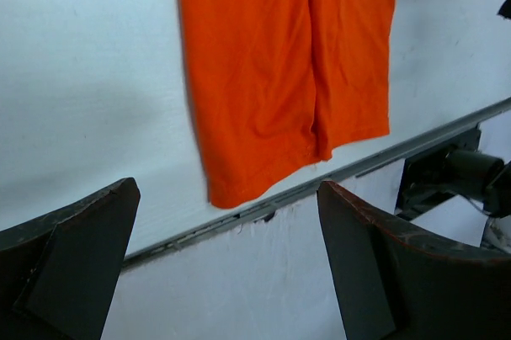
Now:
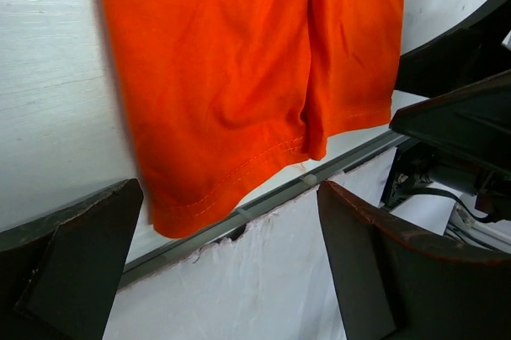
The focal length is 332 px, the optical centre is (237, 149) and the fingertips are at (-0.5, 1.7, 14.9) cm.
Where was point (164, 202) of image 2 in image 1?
[218, 184]
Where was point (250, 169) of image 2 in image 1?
[276, 166]
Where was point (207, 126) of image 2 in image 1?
[246, 136]
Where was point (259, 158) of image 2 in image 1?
[282, 159]
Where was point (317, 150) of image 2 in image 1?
[325, 154]
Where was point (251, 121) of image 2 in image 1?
[275, 133]
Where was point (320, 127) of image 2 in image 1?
[325, 137]
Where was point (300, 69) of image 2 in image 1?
[309, 98]
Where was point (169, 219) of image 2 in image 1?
[221, 195]
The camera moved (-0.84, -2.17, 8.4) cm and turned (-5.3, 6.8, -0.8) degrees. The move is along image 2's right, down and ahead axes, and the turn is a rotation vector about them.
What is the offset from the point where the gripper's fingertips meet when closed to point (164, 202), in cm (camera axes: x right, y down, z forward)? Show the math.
Match in image 1: (218, 184)
Lens distortion: small
Corrected for the turn = (218, 184) rotated by (5.3, -6.8, 0.8) degrees = (178, 153)
Parallax in y = 153 − 202 = -49 px
Pixels from centre = 153 − 149 = 4 px
Depth = (focal length × move down − pixels from centre × move ahead) ÷ parallax = (332 × (-2.17) − 4 × 8.4) ÷ (-49) = (-720.44 − 33.6) ÷ (-49) = -754.04 ÷ (-49) = 15.4 cm
Right of the camera = (x − centre x) × depth ÷ focal length = (164 − 237) × 15.4 ÷ 332 = -3.4 cm
Down from the camera = (y − centre y) × depth ÷ focal length = (202 − 149) × 15.4 ÷ 332 = 2.5 cm
From the fingertips = (right, down, depth) − fingertips = (-3.4, 2.5, 15.4) − (-0.5, 1.7, 14.9) = (-2.9, 0.8, 0.5) cm
Between the fingers? maybe
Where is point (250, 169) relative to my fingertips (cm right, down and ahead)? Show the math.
Match in image 1: (276, 166)
Lens distortion: small
Corrected for the turn = (276, 166) rotated by (5.3, -6.8, 0.8) degrees = (236, 135)
Parallax in y = 135 − 169 = -34 px
Pixels from centre = 135 − 149 = -14 px
Depth = (focal length × move down − pixels from centre × move ahead) ÷ parallax = (332 × (-2.17) − (-14) × 8.4) ÷ (-34) = (-720.44 − (-117.6)) ÷ (-34) = -602.84 ÷ (-34) = 17.7 cm
Right of the camera = (x − centre x) × depth ÷ focal length = (250 − 237) × 17.7 ÷ 332 = 0.7 cm
Down from the camera = (y − centre y) × depth ÷ focal length = (169 − 149) × 17.7 ÷ 332 = 1.1 cm
From the fingertips = (right, down, depth) − fingertips = (0.7, 1.1, 17.7) − (-0.5, 1.7, 14.9) = (1.2, -0.6, 2.8) cm
Between the fingers? no
